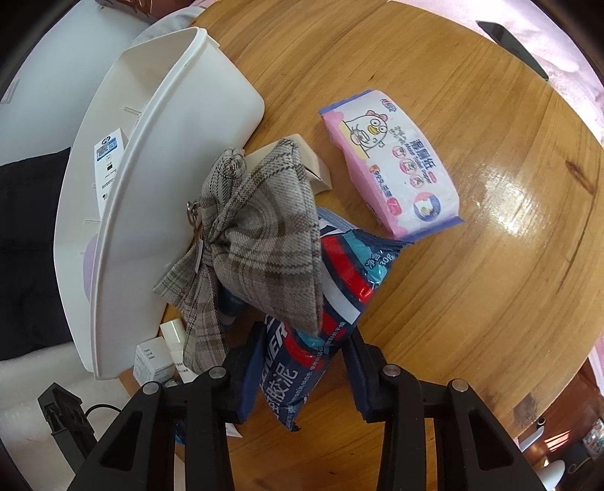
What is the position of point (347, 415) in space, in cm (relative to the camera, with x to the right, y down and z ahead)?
(2.7, 9.9, 12.9)

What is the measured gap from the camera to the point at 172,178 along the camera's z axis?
0.345 ft

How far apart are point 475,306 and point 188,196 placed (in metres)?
0.175

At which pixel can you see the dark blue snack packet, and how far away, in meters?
(332, 302), 0.083 meters

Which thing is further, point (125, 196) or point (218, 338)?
point (218, 338)

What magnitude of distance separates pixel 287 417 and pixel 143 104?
317 millimetres

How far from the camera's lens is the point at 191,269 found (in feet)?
0.493

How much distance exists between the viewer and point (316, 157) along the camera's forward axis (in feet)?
0.344

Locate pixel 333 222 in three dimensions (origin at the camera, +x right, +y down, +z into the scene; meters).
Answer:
(0.011, -0.018, 0.098)

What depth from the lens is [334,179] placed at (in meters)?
0.123

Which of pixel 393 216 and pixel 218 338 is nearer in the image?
pixel 393 216

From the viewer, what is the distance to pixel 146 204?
3.99 inches

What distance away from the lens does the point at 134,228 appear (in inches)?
4.08

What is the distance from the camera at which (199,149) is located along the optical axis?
0.107m

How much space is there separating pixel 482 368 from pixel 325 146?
0.527ft

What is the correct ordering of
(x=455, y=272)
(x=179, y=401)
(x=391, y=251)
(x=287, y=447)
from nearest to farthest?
(x=179, y=401) < (x=391, y=251) < (x=455, y=272) < (x=287, y=447)

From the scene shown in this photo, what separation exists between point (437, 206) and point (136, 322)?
0.718 feet

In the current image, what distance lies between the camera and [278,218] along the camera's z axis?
7.3 cm
